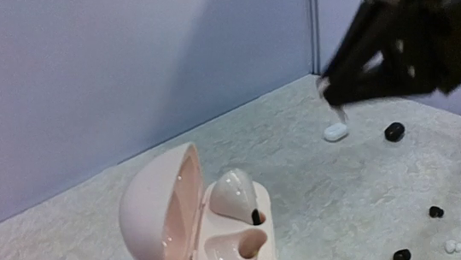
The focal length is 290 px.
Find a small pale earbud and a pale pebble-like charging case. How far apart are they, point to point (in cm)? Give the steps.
Small pale earbud: at (233, 198), depth ~ 7.9 cm
Pale pebble-like charging case: at (174, 235), depth ~ 6.6 cm
Offset across the image ~ 1.5 cm
Depth offset = 7.9 - 6.6 = 1.3 cm
Straight-line distance = sqrt(offset across the image**2 + depth offset**2) = sqrt(1.5**2 + 1.3**2) = 2.0 cm
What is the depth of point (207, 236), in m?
0.072
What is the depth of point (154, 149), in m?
0.699
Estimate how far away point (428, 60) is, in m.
0.153
